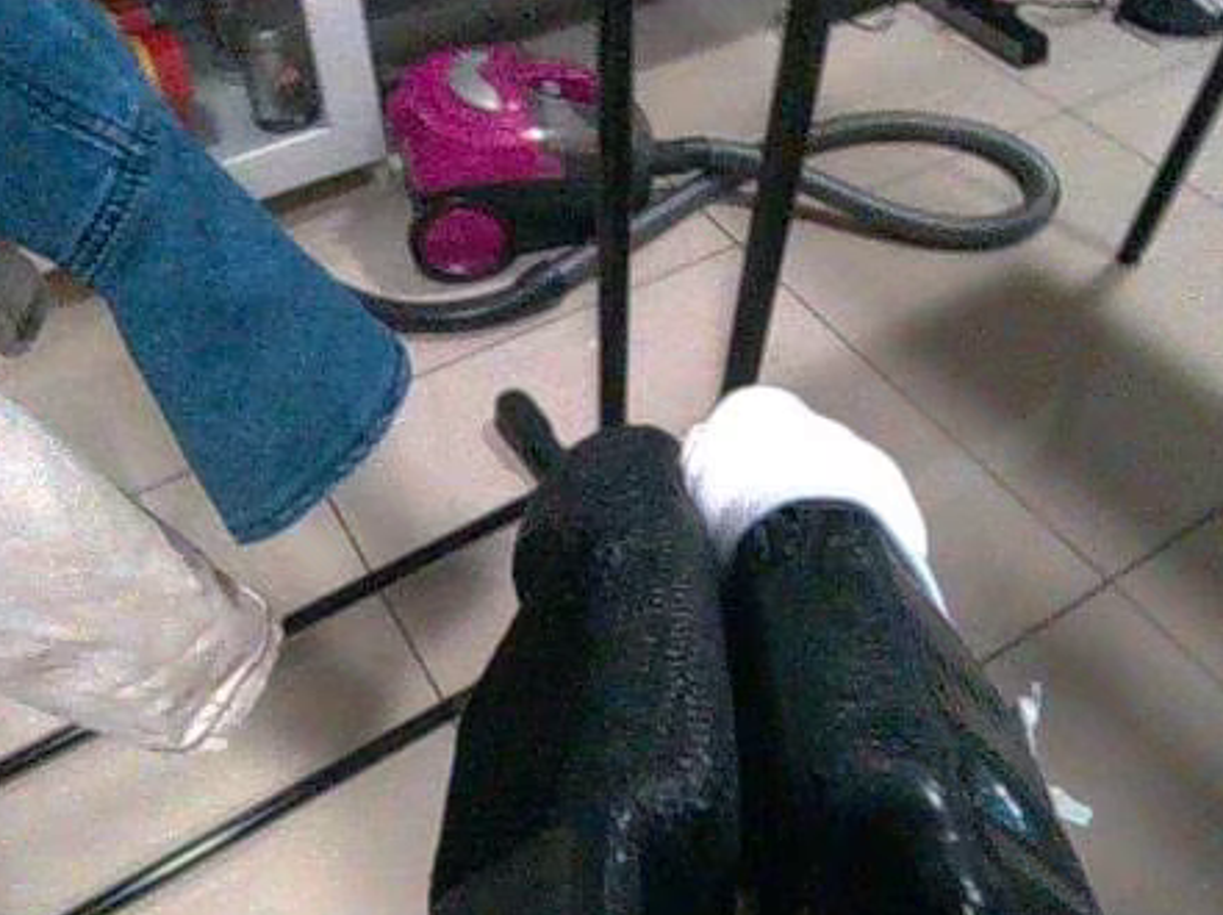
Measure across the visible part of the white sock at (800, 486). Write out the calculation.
True span ~ 1.8 cm
Edge pixels: (682, 461), (920, 513)
Apparent span = sqrt((920 - 682)**2 + (513 - 461)**2) = 244 px
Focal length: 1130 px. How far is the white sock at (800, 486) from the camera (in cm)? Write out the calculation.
Distance = focal length * true span / apparent span = 1130 * 1.8 / 244 = 8.3 cm
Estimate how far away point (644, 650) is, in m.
0.066
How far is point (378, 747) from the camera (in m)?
0.823
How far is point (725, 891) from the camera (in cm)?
6.1
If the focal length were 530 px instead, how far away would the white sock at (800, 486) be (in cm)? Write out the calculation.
Distance = focal length * true span / apparent span = 530 * 1.8 / 244 = 3.9 cm
